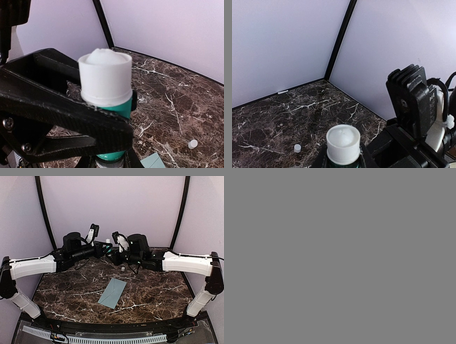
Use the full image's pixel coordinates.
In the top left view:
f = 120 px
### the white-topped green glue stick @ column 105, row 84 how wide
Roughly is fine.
roughly 22 millimeters

